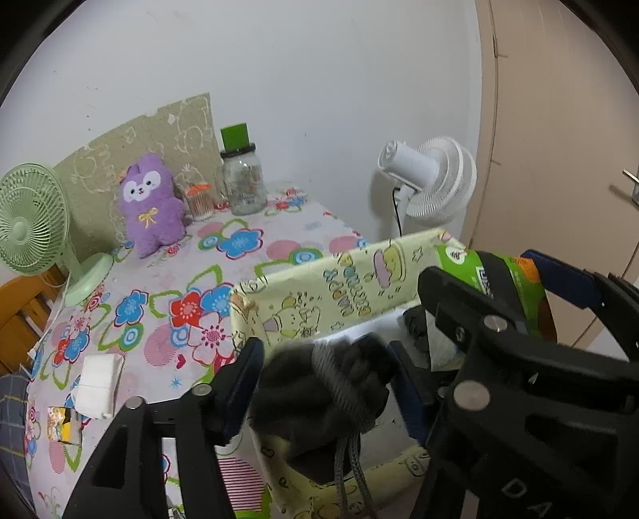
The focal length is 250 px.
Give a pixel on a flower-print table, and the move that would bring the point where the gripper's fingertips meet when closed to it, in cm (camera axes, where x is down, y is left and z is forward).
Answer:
(239, 247), offset (-8.7, 13.8, 26.3)

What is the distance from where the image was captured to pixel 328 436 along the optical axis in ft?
0.246

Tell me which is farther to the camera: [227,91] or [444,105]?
[444,105]

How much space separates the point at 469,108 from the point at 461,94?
0.286ft

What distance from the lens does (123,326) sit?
0.903ft

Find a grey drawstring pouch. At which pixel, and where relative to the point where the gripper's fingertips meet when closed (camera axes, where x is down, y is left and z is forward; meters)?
[320,395], offset (0.007, 0.000, -0.050)

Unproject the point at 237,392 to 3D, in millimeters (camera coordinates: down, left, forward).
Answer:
(39, 30, 75)

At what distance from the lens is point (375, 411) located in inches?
3.13

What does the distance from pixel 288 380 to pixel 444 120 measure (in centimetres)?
104.2

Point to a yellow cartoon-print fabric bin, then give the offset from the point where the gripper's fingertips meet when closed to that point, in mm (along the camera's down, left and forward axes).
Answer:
(338, 296), offset (-20, -14, 74)

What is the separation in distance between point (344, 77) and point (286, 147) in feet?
0.888

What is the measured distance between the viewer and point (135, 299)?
1.041 feet

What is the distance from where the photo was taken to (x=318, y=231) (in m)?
0.410

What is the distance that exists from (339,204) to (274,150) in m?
0.280

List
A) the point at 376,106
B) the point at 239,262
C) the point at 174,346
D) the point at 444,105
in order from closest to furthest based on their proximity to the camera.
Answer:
1. the point at 174,346
2. the point at 239,262
3. the point at 376,106
4. the point at 444,105

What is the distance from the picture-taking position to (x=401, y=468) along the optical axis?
0.082m

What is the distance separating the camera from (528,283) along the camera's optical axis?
0.093 m

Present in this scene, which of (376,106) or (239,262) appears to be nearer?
(239,262)

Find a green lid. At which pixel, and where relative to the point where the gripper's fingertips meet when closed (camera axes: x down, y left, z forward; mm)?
[234, 137], offset (-301, 165, 255)

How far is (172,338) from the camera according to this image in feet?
0.853

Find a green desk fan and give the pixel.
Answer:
(32, 227)

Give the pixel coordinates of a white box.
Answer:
[98,383]

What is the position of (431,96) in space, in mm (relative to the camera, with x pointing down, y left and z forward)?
(-660, -396, 642)
